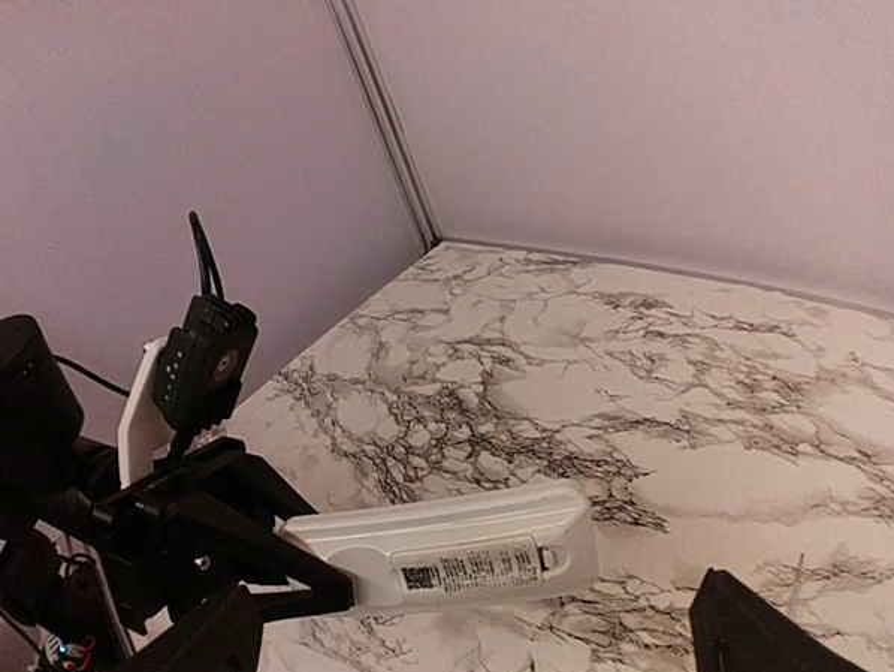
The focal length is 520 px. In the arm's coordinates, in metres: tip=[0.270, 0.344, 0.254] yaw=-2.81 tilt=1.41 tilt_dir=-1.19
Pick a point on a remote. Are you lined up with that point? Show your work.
Remote: at (449, 560)
Where the gripper would land if lowered vertically: below the image
Offset right in the image ≈ -0.029 m
Offset up in the image ≈ 0.057 m
Image right, in the arm's axes = (cos(yaw), sin(yaw)) = (cos(-2.81), sin(-2.81)) = (-0.946, -0.326)
Image up, in the arm's axes = (-sin(yaw), cos(yaw)) = (0.326, -0.946)
Move = offset right × image right + offset up × image up = -0.029 × (-0.946, -0.326) + 0.057 × (0.326, -0.946) = (0.046, -0.044) m
Goal = tip + move = (0.270, 0.344) + (0.046, -0.044) = (0.316, 0.300) m
Distance to move = √(0.046² + (-0.044)²) = 0.064 m
Lined up (within 0.02 m)? 0.064 ≥ 0.02, so no
